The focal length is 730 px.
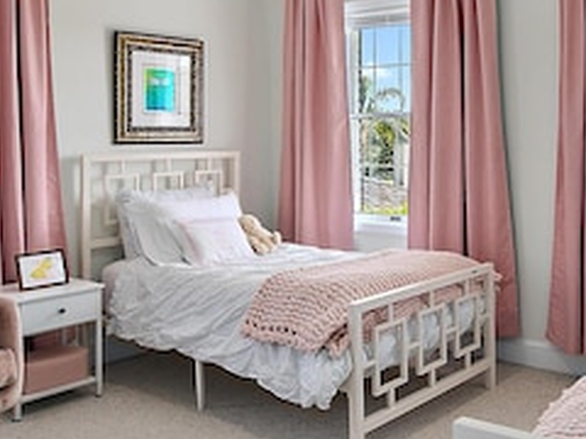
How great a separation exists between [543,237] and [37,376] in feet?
8.51

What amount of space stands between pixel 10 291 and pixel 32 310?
7.2 inches

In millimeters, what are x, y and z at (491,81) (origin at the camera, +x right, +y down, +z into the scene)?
(1104, -761, 3855)

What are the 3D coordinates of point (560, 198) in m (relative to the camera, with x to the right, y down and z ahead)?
(1.39, -0.10, 3.62)

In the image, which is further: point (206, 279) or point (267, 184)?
point (267, 184)

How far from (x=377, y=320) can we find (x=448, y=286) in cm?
50

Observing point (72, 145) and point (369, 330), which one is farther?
point (72, 145)

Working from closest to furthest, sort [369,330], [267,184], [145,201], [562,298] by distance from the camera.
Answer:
1. [369,330]
2. [562,298]
3. [145,201]
4. [267,184]

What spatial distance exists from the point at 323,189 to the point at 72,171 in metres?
1.47

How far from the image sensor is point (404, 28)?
454 centimetres

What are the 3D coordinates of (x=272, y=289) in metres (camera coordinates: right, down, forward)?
(-0.07, 0.30, 3.37)

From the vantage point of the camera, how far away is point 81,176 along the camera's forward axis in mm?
4376

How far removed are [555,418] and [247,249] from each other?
2714 millimetres

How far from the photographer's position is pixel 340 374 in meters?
3.02

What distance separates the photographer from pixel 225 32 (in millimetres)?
5016

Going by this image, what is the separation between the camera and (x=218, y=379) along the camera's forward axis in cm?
425

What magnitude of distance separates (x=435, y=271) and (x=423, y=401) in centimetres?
57

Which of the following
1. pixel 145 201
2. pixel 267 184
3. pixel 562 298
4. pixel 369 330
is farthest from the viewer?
pixel 267 184

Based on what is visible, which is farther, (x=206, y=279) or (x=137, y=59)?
(x=137, y=59)

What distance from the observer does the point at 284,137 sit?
5.05 metres

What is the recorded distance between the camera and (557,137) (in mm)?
3652

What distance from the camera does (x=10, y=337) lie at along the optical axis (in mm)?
3289

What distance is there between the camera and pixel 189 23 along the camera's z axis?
482 cm
